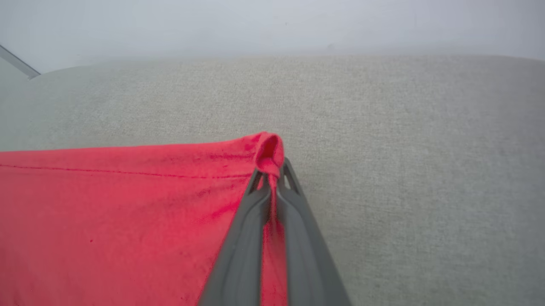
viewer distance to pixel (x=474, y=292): 13.8 cm
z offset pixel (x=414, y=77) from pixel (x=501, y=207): 8.7 cm
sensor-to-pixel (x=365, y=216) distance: 17.4 cm
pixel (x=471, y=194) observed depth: 16.9 cm
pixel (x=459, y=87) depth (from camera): 22.8 cm
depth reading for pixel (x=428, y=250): 15.5 cm
